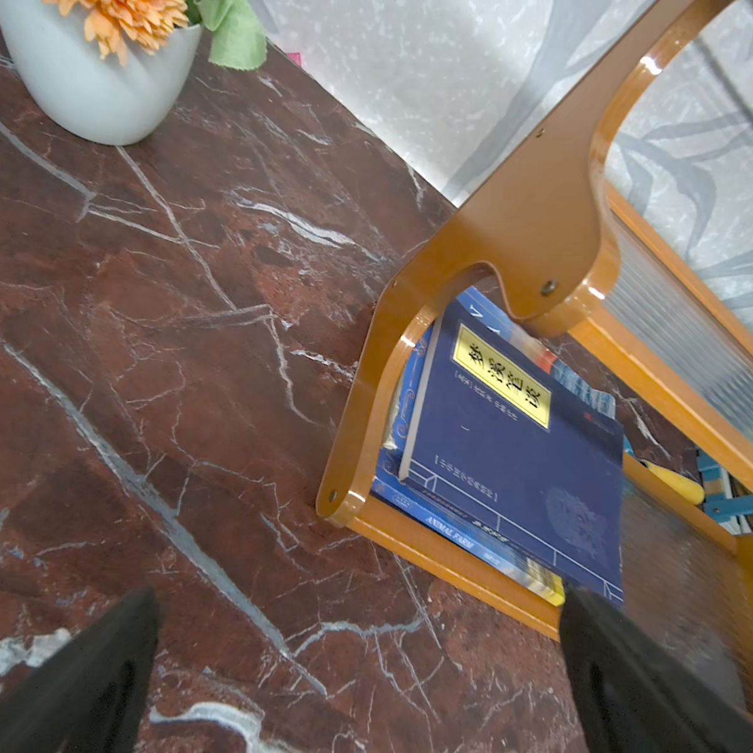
How far is the flower pot at (108, 100) from the tool's pointing line, up or down, in the wrist camera image? Answer in a sentence.
Seen from the wrist camera, the flower pot at (108, 100) sits off the gripper axis vertically, at 4.3 inches up.
would 4 inches of forward travel leave the gripper short of the flower pot at (108, 100)
Yep.
Does the flower pot at (108, 100) lie left or right of the jaws? Answer in a sentence.
Relative to my fingers, the flower pot at (108, 100) is on my left.
